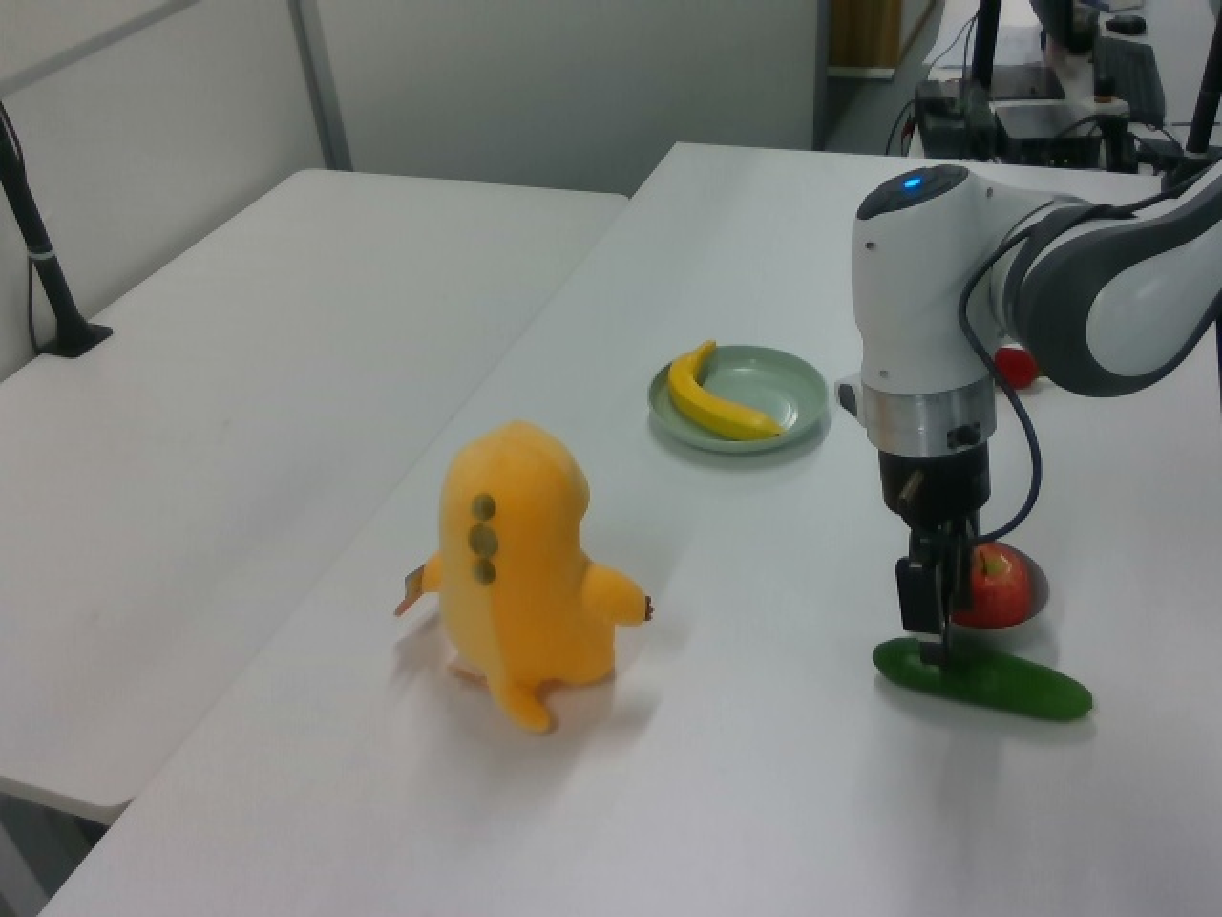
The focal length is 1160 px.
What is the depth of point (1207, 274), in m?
0.66
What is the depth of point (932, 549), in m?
0.82
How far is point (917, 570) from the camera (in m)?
0.80
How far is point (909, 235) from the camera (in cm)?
72.2
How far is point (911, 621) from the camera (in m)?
0.83
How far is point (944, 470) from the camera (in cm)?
79.2
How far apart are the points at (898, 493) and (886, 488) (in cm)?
1.4
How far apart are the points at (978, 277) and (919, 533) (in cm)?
18.6
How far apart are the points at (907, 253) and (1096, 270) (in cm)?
11.4
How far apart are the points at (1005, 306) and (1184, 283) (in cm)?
10.9
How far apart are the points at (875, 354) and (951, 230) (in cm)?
9.8
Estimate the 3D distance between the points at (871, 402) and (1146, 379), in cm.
17.8
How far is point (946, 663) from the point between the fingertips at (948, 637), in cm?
4.1
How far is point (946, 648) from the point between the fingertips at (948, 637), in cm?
4.5
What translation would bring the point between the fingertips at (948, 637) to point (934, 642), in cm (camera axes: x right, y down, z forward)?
-2.4, -0.3, -4.9
